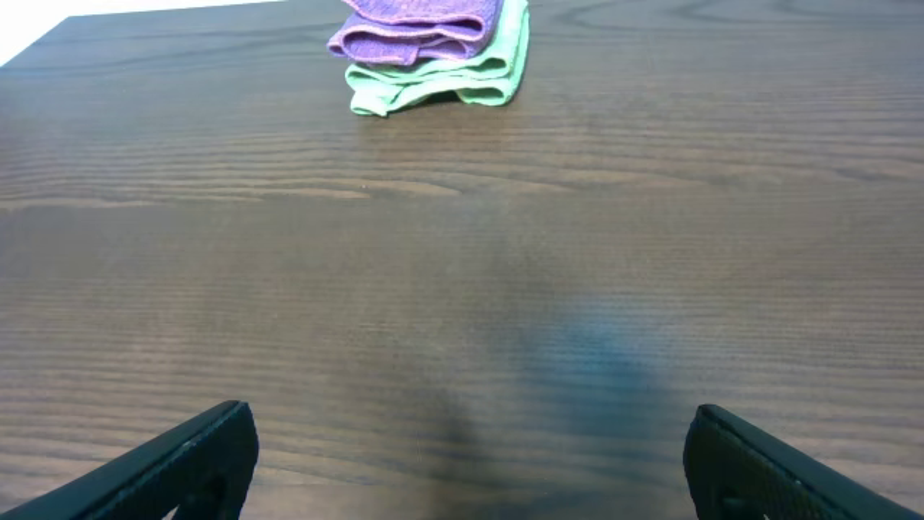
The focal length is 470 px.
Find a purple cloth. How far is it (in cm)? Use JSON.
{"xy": [399, 31], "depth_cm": 34.5}
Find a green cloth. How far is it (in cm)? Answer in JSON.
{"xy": [393, 87], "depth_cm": 36.9}
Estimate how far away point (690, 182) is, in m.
0.300
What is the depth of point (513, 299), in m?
0.255
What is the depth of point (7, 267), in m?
0.306
